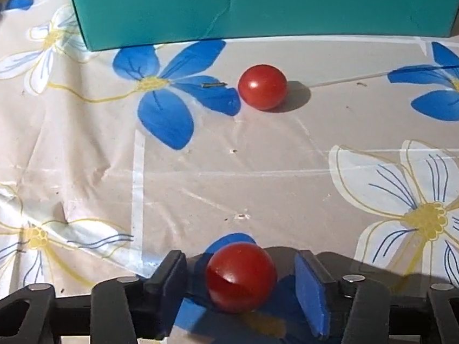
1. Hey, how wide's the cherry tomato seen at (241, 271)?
2.6 cm, roughly.
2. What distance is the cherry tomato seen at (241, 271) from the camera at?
Maybe 14.0 cm.
